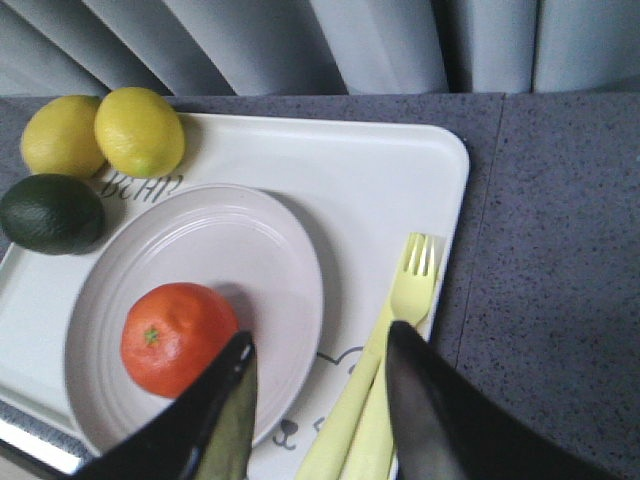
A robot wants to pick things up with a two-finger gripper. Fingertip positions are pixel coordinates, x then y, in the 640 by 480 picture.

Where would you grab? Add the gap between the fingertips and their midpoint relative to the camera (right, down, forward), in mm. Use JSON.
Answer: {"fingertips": [[239, 221], [259, 183]], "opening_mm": 33, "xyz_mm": [-49, -19, 361]}

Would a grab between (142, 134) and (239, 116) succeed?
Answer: No

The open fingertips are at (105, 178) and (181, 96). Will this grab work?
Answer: Yes

